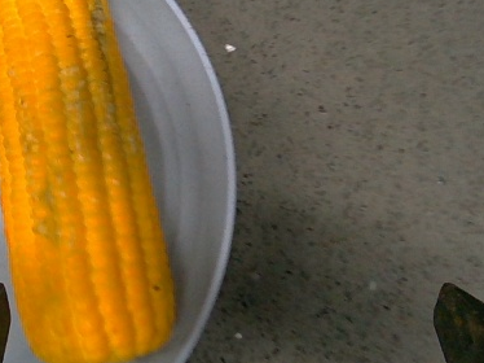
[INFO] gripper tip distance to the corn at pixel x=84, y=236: 2.3 inches
